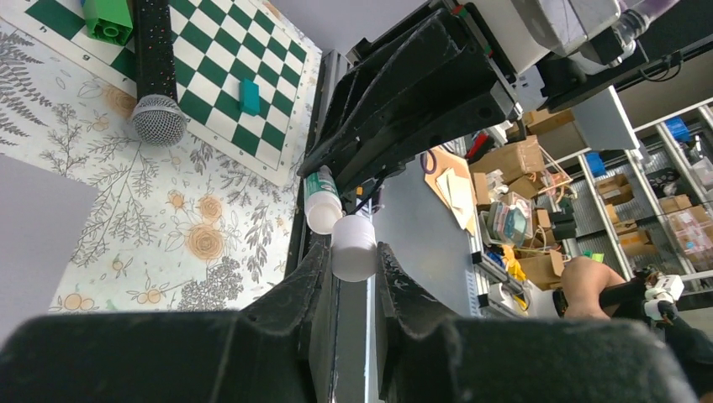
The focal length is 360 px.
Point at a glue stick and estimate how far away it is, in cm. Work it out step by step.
Position in the image: (323, 205)
Opposite edges: (304, 203), (338, 198)
Apparent size = sqrt((338 - 304)^2 + (203 - 198)^2) = 34 px
True size ≈ 1.8 cm
Distance from the camera = focal length * true size / apparent size = 360 * 1.8 / 34 = 19.1 cm
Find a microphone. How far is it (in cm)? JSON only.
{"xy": [159, 121], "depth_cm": 35.4}
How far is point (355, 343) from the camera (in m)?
0.498
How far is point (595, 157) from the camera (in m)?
3.898
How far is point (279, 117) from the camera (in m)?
0.558
